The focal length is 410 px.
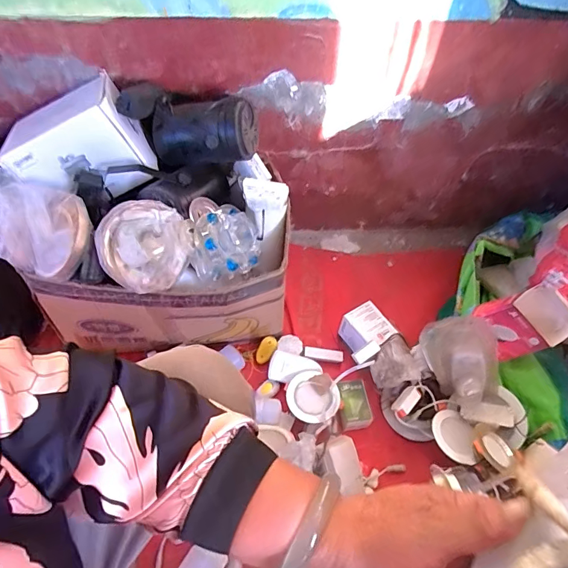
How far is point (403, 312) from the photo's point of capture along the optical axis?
102.6 cm

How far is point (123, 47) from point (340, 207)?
0.560m

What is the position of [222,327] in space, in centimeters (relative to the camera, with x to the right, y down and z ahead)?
(-11.6, 8.2, 78.3)

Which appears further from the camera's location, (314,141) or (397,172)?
(397,172)

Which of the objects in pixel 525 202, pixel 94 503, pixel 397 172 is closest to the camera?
pixel 94 503

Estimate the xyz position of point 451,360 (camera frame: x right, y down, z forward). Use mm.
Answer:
(300, 136, 740)

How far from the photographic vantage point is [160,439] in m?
0.283

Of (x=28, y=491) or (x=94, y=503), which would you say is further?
(x=94, y=503)

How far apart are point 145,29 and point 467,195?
30.07 inches

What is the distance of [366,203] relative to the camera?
3.296ft

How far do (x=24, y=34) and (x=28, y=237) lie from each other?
356 millimetres

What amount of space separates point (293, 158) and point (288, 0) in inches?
11.39

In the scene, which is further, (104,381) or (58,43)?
(58,43)

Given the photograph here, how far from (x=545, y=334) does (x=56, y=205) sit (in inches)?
34.04

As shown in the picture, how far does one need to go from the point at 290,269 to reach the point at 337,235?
0.577ft

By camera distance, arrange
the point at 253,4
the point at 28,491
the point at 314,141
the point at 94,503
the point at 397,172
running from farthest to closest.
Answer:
the point at 397,172
the point at 314,141
the point at 253,4
the point at 94,503
the point at 28,491

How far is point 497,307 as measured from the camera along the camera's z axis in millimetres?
752

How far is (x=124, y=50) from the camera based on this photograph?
27.13 inches

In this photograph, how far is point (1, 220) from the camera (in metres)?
0.605

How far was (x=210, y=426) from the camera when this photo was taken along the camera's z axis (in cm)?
29.2

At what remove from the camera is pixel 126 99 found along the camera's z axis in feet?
2.102

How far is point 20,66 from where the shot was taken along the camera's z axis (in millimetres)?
712

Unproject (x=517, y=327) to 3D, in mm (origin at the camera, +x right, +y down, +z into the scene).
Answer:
(415, 77, 737)
